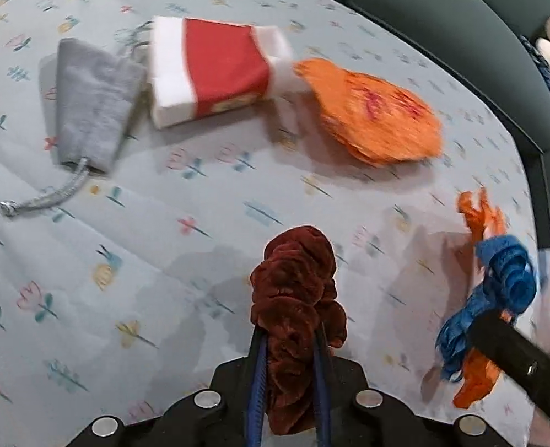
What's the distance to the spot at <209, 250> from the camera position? 17.6 cm.
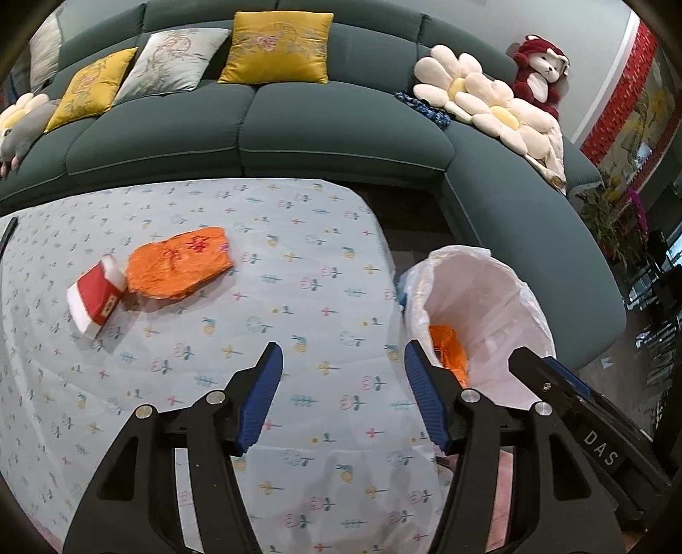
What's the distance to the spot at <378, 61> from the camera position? 90.0 cm.
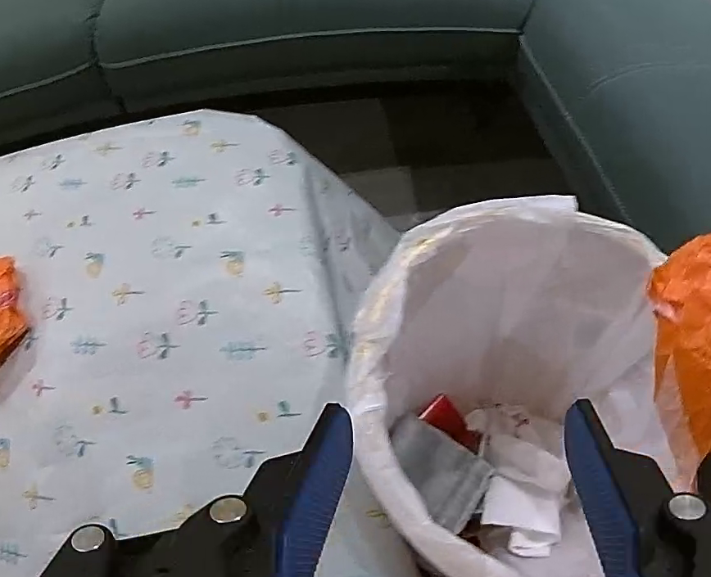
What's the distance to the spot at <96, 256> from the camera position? 30.5 cm.
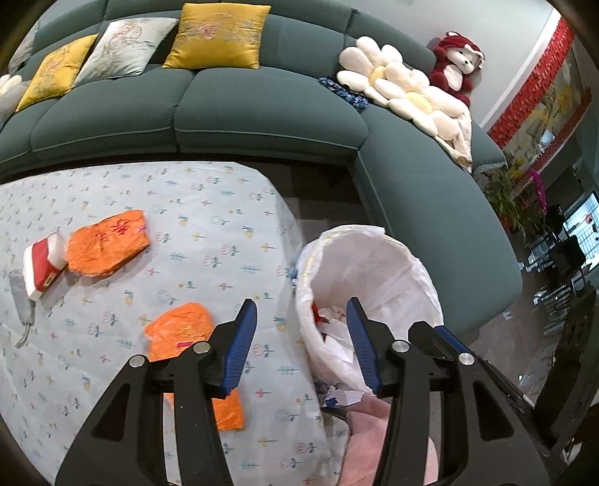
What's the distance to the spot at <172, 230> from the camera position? 29.0 cm.
